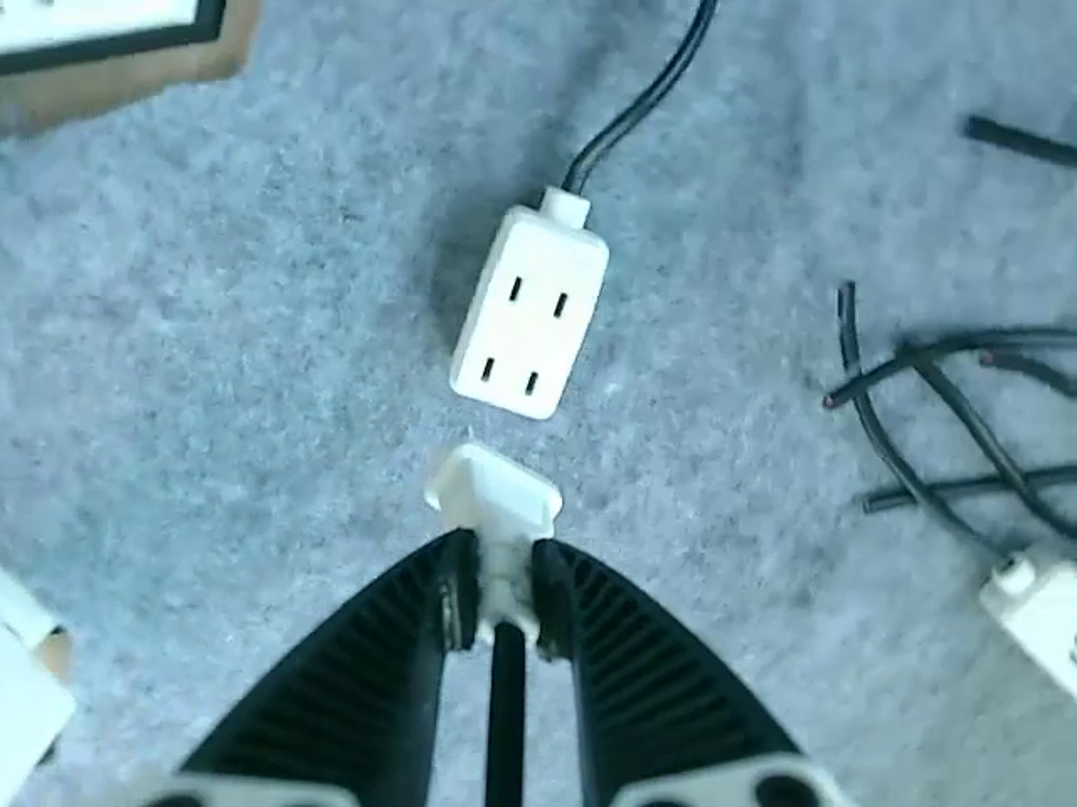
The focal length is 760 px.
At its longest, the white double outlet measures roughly 57 mm.
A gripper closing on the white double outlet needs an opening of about 30 mm.
